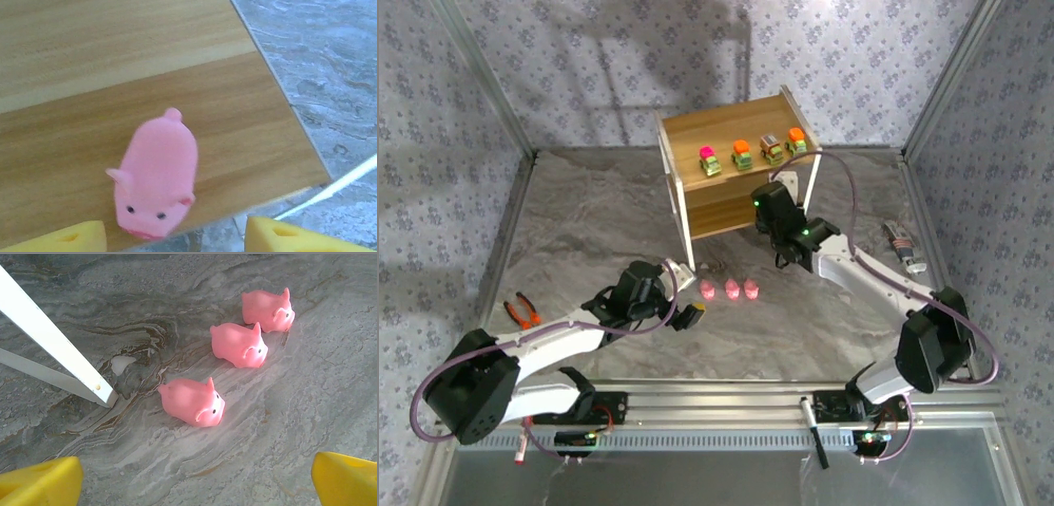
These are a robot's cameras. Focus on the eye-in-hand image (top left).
Next: the shelf board at (x=74, y=41) or the pink pig at (x=155, y=179), which is closer to the camera?
the pink pig

The pink pig at (x=155, y=179) less wide than 3 inches? Answer yes or no.
yes

How long is the pink pig at (x=155, y=179) physically? Round it. Don't use digits.
two inches

